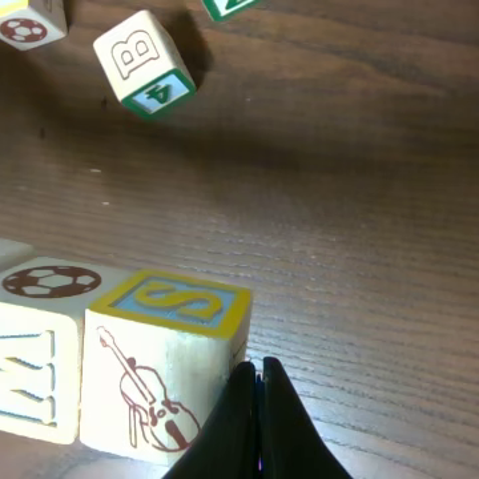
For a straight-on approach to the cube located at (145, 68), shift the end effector four centimetres left and six centimetres up.
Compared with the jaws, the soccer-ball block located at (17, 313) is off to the left.
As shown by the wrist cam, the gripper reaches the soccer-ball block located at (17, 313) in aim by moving up.
